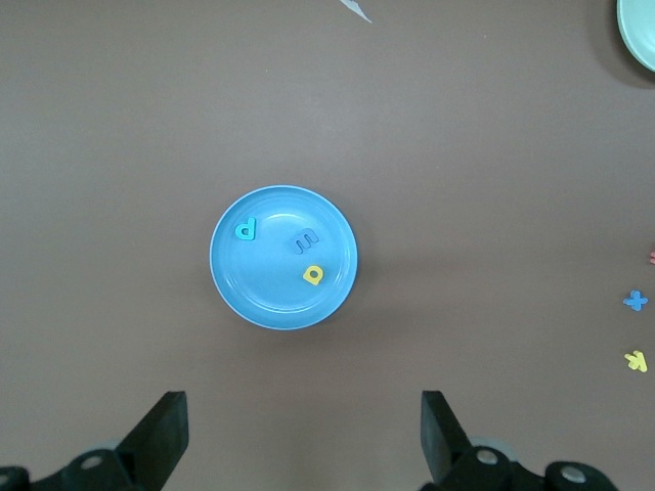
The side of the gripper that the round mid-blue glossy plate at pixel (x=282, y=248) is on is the left.
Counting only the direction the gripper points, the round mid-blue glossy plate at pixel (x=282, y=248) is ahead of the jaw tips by 389 millimeters.
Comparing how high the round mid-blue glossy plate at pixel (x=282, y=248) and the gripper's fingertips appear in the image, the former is higher.
